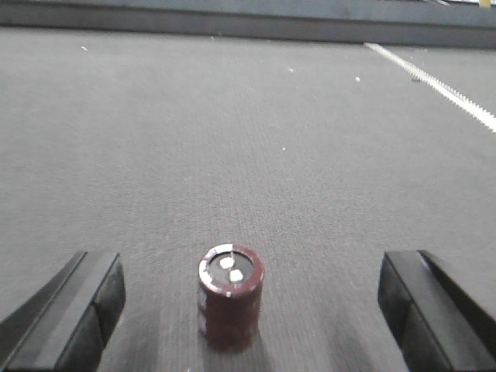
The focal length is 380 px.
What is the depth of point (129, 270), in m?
0.219
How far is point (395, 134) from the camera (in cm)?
41.4
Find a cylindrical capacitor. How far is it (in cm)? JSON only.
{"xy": [231, 269], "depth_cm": 16.8}
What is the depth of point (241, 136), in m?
0.374
